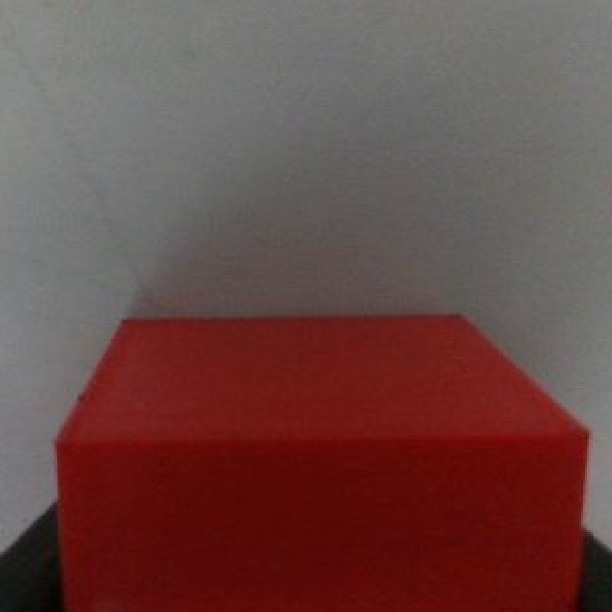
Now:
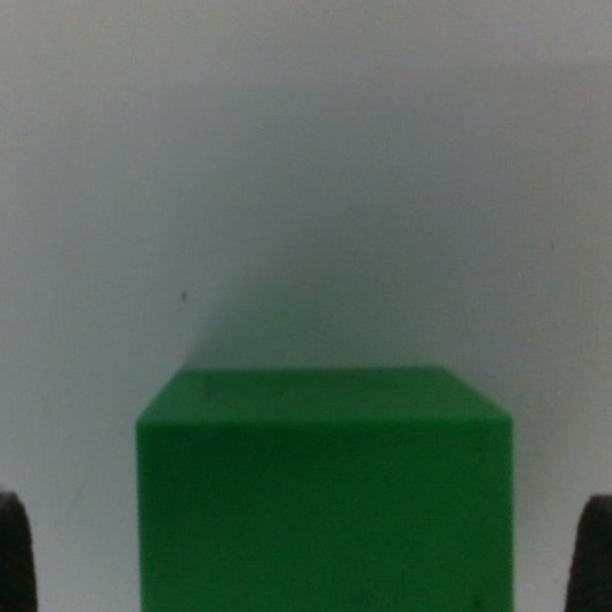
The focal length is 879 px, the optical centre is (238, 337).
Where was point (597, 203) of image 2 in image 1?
out of view
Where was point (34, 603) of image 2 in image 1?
on the gripper
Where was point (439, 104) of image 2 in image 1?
out of view
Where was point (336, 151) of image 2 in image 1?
out of view
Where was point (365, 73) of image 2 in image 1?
out of view
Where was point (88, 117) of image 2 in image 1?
out of view
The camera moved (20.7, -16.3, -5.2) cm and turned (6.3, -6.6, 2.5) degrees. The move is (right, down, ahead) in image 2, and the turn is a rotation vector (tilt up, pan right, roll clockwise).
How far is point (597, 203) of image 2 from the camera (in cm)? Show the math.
Same point in image 1: out of view, so can't triangulate
Depth by eye ≈ 16.1 cm
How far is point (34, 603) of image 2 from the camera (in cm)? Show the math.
Same point in image 1: it moves with the camera, so can't triangulate
Depth by eye ≈ 12.2 cm
